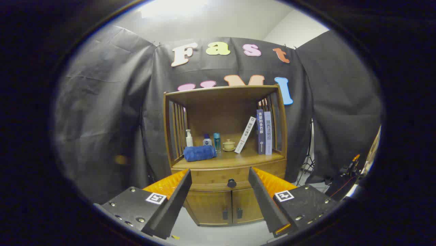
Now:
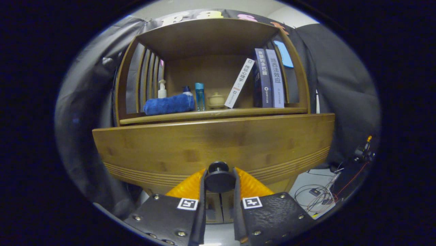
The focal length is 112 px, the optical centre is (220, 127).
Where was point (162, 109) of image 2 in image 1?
[197, 158]
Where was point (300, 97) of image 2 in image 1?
[282, 146]
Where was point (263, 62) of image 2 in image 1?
[261, 123]
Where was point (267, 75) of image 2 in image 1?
[263, 133]
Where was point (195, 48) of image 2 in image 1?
[211, 102]
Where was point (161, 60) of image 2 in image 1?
[184, 108]
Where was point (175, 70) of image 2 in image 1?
[195, 116]
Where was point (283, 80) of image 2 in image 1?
[274, 134]
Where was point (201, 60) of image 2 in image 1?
[215, 109]
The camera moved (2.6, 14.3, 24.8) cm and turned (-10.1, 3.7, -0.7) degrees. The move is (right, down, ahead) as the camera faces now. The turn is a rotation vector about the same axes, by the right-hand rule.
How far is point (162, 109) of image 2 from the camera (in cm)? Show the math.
Match in image 1: (197, 158)
Lens distortion: too large to triangulate
Estimated depth ≈ 30.5 cm
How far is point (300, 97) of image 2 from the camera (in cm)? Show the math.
Match in image 1: (282, 146)
Lens distortion: too large to triangulate
Estimated depth ≈ 26.2 cm
